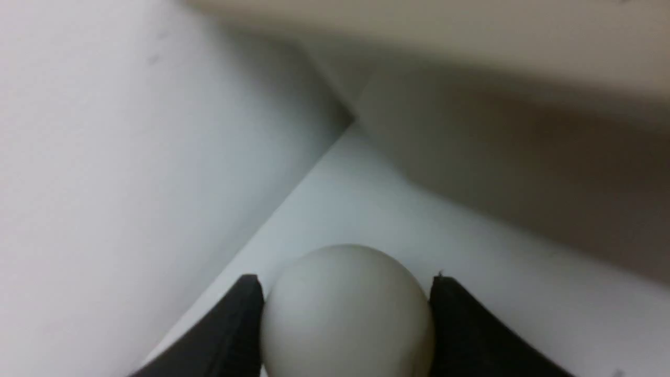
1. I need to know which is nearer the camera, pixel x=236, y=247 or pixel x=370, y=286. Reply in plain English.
Comparing pixel x=236, y=247 and pixel x=370, y=286, the smaller distance from the camera belongs to pixel x=370, y=286.
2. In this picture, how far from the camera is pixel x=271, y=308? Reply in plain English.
In this image, the depth of pixel x=271, y=308 is roughly 0.109 meters.
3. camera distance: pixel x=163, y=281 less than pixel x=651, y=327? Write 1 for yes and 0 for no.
0
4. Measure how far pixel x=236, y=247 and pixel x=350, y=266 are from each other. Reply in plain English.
Measured in 3D, the distance from pixel x=236, y=247 to pixel x=350, y=266 is 0.075 meters.
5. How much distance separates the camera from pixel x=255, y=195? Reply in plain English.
The camera is separated from pixel x=255, y=195 by 0.176 meters.
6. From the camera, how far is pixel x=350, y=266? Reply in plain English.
Looking through the camera, pixel x=350, y=266 is about 0.113 meters away.
